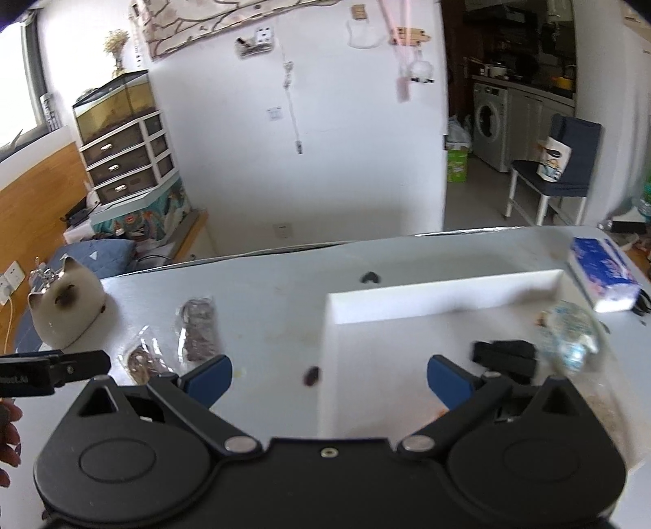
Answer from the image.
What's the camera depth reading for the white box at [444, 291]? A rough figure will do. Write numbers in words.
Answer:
thirty-five centimetres
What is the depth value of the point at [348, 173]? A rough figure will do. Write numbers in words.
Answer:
one hundred twenty-three centimetres
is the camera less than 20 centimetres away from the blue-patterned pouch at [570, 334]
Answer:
no
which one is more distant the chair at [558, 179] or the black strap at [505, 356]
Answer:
the chair
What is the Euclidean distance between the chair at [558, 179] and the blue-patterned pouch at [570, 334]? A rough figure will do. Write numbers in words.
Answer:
one hundred forty-five centimetres
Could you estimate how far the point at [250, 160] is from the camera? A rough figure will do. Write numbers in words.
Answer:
one hundred eighteen centimetres
